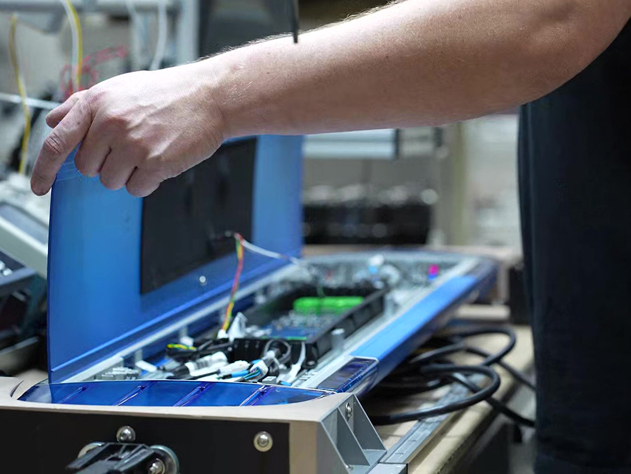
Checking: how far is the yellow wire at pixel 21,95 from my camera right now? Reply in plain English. Approximately 6.6 feet.
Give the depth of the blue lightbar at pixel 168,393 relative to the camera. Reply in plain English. Roughly 4.7 feet from the viewpoint.
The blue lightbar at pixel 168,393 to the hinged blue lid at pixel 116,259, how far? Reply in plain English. approx 0.9 feet
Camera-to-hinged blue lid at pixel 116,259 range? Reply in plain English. 5.4 feet, roughly.
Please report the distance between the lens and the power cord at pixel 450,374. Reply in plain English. Approximately 6.0 feet.
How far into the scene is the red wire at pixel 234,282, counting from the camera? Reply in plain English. About 6.5 feet.
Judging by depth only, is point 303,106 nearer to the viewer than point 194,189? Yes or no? Yes.
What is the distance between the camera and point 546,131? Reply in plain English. It's 5.5 feet away.
